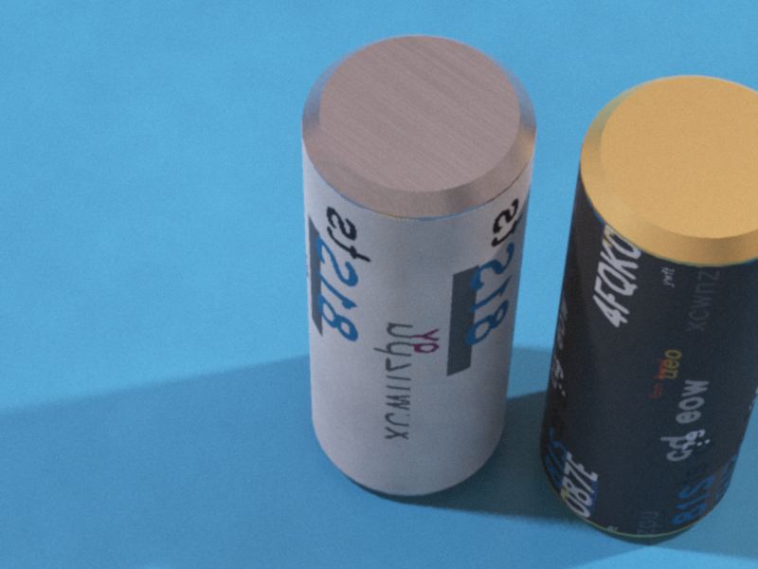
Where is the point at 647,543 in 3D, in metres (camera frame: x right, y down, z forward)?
(0.072, 0.069, 0.549)

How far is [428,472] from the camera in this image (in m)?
0.543

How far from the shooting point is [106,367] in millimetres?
580

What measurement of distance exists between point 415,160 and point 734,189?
0.070 meters

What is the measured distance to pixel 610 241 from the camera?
0.452 metres

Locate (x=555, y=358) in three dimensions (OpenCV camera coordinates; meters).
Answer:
(0.044, 0.019, 0.517)

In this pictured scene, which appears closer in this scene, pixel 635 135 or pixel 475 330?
pixel 635 135

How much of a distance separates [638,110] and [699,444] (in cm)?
9.4

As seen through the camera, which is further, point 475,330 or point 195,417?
point 195,417

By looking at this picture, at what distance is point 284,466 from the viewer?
0.562 meters

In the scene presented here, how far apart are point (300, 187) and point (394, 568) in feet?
0.424

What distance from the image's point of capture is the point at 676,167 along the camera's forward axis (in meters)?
0.452

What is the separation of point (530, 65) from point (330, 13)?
0.066 meters

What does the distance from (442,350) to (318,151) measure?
6.6 centimetres

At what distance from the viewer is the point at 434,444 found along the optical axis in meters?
0.531

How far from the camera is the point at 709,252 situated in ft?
1.449

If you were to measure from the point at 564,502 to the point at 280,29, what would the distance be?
0.189 metres

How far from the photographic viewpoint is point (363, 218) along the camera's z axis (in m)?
0.454

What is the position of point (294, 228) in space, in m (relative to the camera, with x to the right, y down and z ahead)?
(-0.025, -0.017, 0.608)

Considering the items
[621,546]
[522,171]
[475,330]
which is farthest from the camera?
[621,546]

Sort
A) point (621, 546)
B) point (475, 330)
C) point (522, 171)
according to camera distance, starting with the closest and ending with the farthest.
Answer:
point (522, 171)
point (475, 330)
point (621, 546)

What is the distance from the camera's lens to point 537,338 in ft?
1.923
